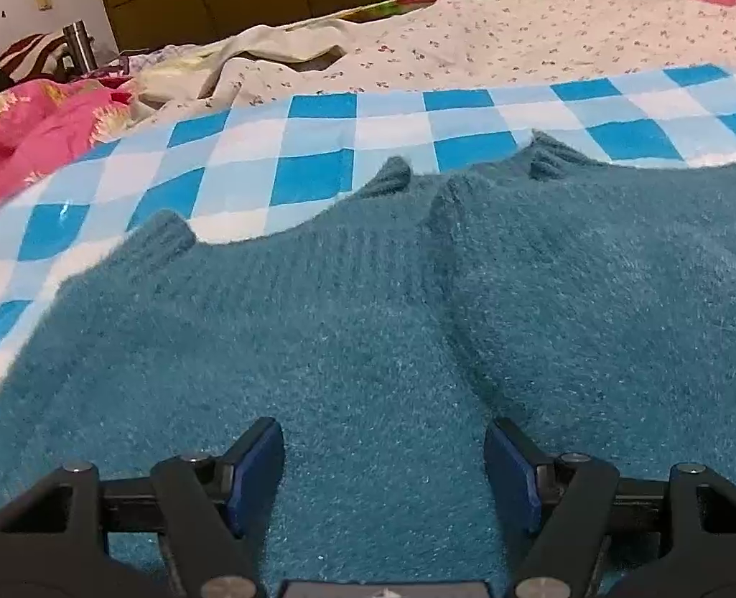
**Question:** Between the teal sweater at pixel (451, 326) and the checkered sheet at pixel (308, 169), what's closest to the camera? Answer in a sentence.
**Answer:** Of the two, the teal sweater at pixel (451, 326) and the checkered sheet at pixel (308, 169), the one nearest the camera is the teal sweater.

**Question:** i need the depth for the point at (724, 416)
In millimetres, please. Roughly is fine. Answer in a sentence.
**Answer:** The camera is separated from the point at (724, 416) by 136 mm.

**Question:** Tell me the distance from the viewpoint to the point at (500, 329). In millimetres, please. Roughly is fine. Answer in a sentence.
**Answer:** The camera sees the point at (500, 329) at a depth of 170 mm.

**Question:** Could you estimate how far the point at (127, 10) is from the camera? In millimetres, please. Roughly is fine. Answer in a sentence.
**Answer:** In this image, the depth of the point at (127, 10) is roughly 1836 mm.

**Question:** What distance is the point at (470, 446) from the camera at? In millimetres, please. Roughly is fine. Answer in a sentence.
**Answer:** The camera depth at the point at (470, 446) is 157 mm.

**Question:** Need to know the nearer one: the point at (661, 493) or the point at (623, 126). Answer in a sentence.
**Answer:** Between the point at (623, 126) and the point at (661, 493), the nearer to the camera turns out to be the point at (661, 493).

